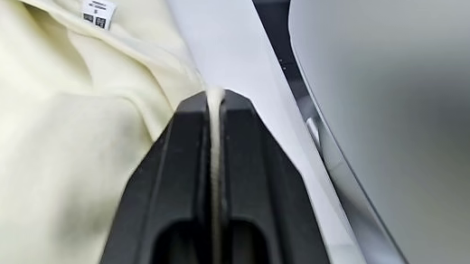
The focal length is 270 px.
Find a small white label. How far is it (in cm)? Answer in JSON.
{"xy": [97, 9], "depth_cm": 12.8}
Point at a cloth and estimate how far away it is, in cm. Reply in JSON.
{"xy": [61, 101], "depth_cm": 9.3}
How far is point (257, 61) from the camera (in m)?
0.17
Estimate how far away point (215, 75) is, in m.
0.16
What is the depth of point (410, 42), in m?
0.06
